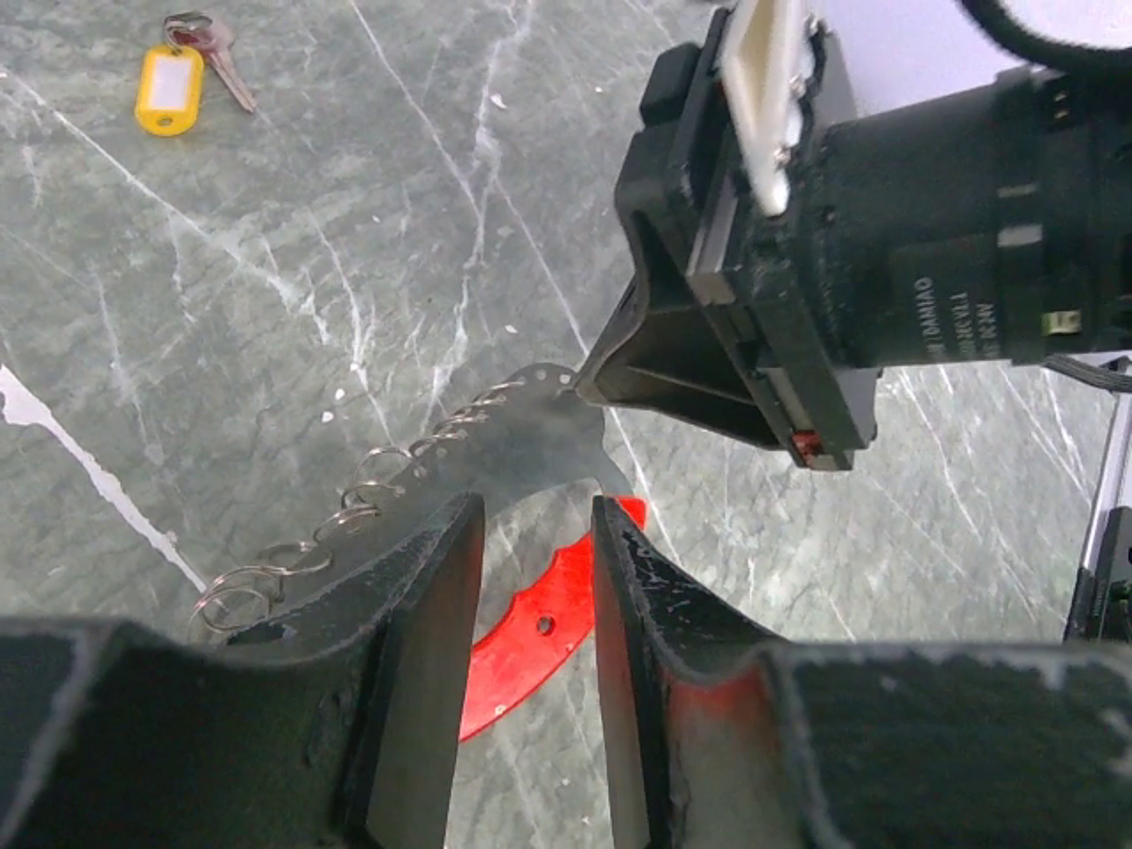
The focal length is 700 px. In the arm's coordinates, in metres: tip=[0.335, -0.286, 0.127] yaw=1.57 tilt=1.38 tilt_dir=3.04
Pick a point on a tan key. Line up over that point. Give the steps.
Tan key: pixel (198, 30)
Going straight down, the gripper lands at: (422, 621)
Gap right in the image: about -0.126 m
Gap up in the image: about 0.234 m
Image right, in the arm's axes = (cos(yaw), sin(yaw)) = (cos(1.57), sin(1.57)) = (0.001, 1.000)
Image up, in the arm's axes = (-sin(yaw), cos(yaw)) = (-1.000, 0.001)
Move = gap right * image right + gap up * image up = -0.126 * (0.001, 1.000) + 0.234 * (-1.000, 0.001) = (-0.234, -0.126) m
Goal = tip + move = (0.335, -0.286) + (-0.234, -0.126) = (0.101, -0.412) m
Length of the move = sqrt((-0.234)^2 + (-0.126)^2) = 0.266 m
Lined up before the move (within 0.02 m)? 0.266 >= 0.02, so no
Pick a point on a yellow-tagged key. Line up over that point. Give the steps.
Yellow-tagged key: pixel (167, 107)
Going straight down, the gripper lands at: (422, 621)
Gap right in the image: about -0.125 m
Gap up in the image: about 0.183 m
Image right, in the arm's axes = (cos(yaw), sin(yaw)) = (cos(1.57), sin(1.57)) = (0.001, 1.000)
Image up, in the arm's axes = (-sin(yaw), cos(yaw)) = (-1.000, 0.001)
Move = gap right * image right + gap up * image up = -0.125 * (0.001, 1.000) + 0.183 * (-1.000, 0.001) = (-0.183, -0.125) m
Goal = tip + move = (0.335, -0.286) + (-0.183, -0.125) = (0.152, -0.411) m
Length of the move = sqrt((-0.183)^2 + (-0.125)^2) = 0.222 m
Lined up before the move (within 0.02 m)? 0.222 >= 0.02, so no
